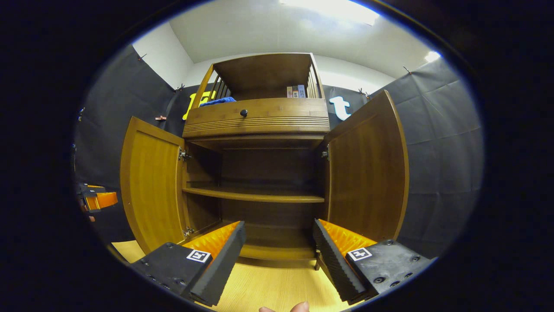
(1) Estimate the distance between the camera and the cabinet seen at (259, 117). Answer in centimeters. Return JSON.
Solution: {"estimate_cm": 45.5}
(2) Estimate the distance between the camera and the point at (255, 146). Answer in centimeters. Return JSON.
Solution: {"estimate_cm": 67.5}
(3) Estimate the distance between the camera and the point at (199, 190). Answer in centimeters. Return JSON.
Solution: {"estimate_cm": 48.1}
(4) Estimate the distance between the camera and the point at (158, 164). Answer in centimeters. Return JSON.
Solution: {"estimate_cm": 32.3}
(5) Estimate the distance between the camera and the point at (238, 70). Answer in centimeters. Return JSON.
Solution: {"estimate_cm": 69.9}
